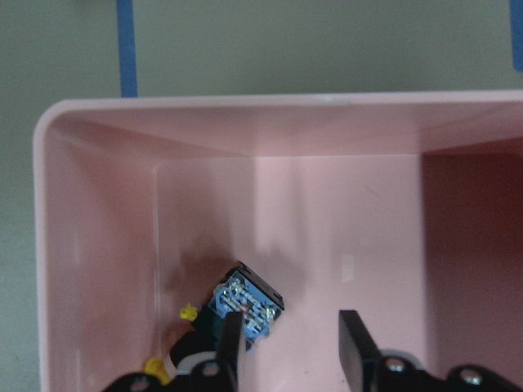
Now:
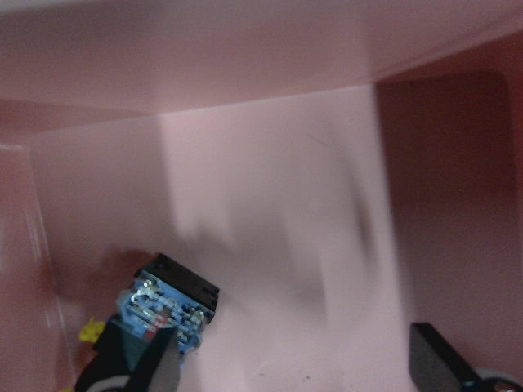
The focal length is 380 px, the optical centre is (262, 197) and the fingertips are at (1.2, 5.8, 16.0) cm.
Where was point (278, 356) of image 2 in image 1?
[321, 359]
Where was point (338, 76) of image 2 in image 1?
[395, 147]
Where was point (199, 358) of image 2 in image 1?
[260, 351]
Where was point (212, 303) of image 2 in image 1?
[281, 304]
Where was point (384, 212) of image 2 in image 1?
[419, 256]
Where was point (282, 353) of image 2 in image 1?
[324, 357]
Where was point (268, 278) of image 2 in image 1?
[321, 295]
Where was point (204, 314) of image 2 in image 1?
[275, 311]
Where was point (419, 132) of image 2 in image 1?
[453, 196]
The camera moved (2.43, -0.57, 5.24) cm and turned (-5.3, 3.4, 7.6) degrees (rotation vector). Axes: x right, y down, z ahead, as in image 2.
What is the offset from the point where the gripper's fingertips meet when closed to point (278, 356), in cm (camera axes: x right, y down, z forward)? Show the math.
Same point in image 1: (321, 359)
Lens distortion: small
Without the rotation = (321, 359) rotated by (5.3, -3.4, -7.6) degrees = (314, 311)
Shift in y = 311 − 356 = -45 px
Pixels from centre = 311 − 197 = 114 px
Depth = (focal length × move down − pixels from centre × move ahead) / shift = (380 × (-0.57) − 114 × 5.24) / (-45) = (-216.6 − 597.36) / (-45) = -813.96 / (-45) = 18.1 cm
Right of the camera = (x − centre x) × depth / focal length = (278 − 262) × 18.1 / 380 = 0.8 cm
Down from the camera = (y − centre y) × depth / focal length = (356 − 197) × 18.1 / 380 = 7.6 cm
Offset = (right, down, depth) − fingertips = (0.8, 7.6, 18.1) − (1.2, 5.8, 16.0) = (-0.4, 1.8, 2.1) cm
Would closing now pinch that exact spot? no
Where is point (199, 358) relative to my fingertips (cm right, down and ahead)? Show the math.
Same point in image 1: (260, 351)
Lens distortion: small
Without the rotation = (260, 351) rotated by (5.3, -3.4, -7.6) degrees = (255, 312)
Shift in x = 255 − 199 = 56 px
Pixels from centre = 255 − 262 = -7 px
Depth = (focal length × move right − pixels from centre × move ahead) / shift = (380 × 2.43 − (-7) × 5.24) / 56 = (923.4 − (-36.68)) / 56 = 960.08 / 56 = 17.1 cm
Right of the camera = (x − centre x) × depth / focal length = (199 − 262) × 17.1 / 380 = -2.8 cm
Down from the camera = (y − centre y) × depth / focal length = (358 − 197) × 17.1 / 380 = 7.2 cm
Offset = (right, down, depth) − fingertips = (-2.8, 7.2, 17.1) − (1.2, 5.8, 16.0) = (-4.0, 1.4, 1.1) cm
Would closing now pinch that exact spot? maybe
